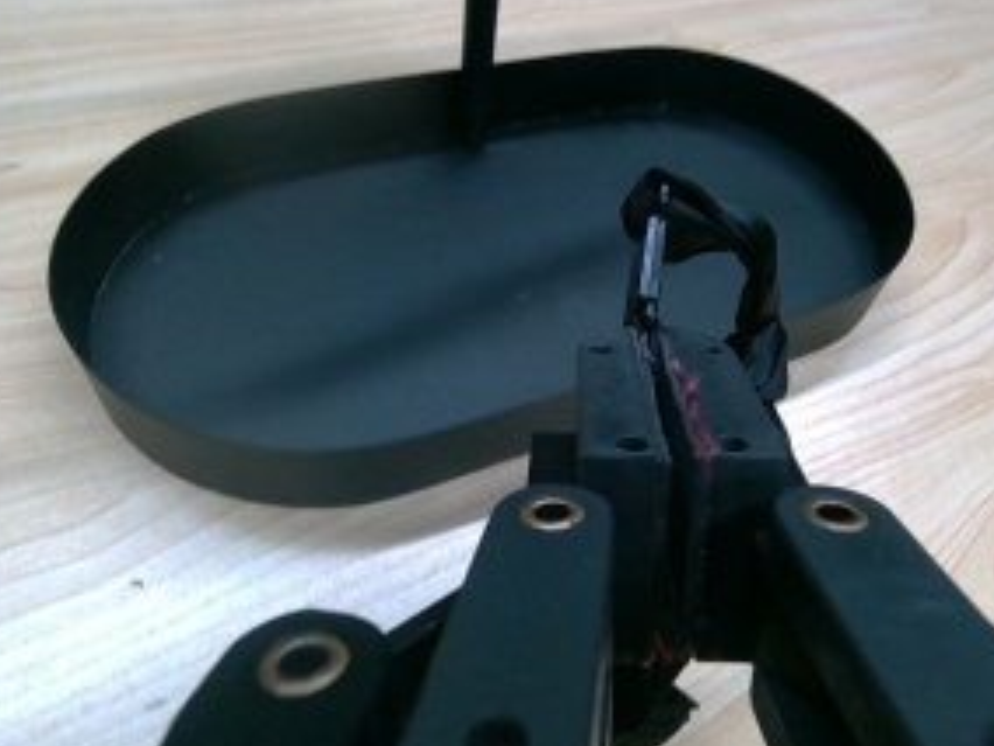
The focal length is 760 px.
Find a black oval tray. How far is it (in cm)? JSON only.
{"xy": [334, 278], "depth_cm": 25.9}
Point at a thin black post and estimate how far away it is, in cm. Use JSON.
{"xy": [474, 57], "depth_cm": 27.8}
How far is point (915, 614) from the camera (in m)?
0.06
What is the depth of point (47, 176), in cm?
27.0
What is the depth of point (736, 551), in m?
0.08
